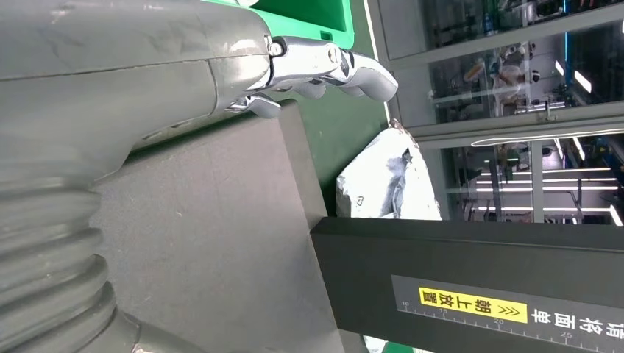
Q: Camera-to-surface at (622, 287) range? Tell me briefly.
A: The depth is 20.8 cm.
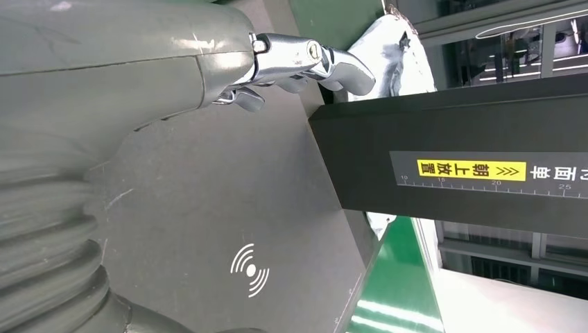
Q: Camera-to-surface at (114, 165) range? Tell me briefly.
A: The depth is 17.1 cm.
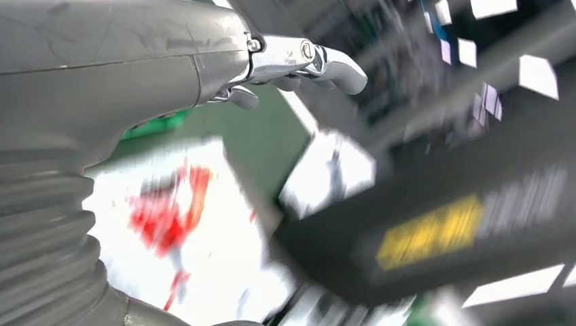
Q: Camera-to-surface at (462, 269) range? Tell me briefly.
A: The depth is 27.5 cm.
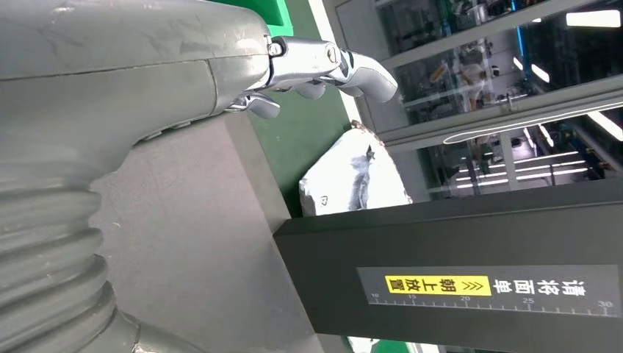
Q: Camera-to-surface at (108, 182) range? Tell me briefly.
A: The depth is 19.9 cm.
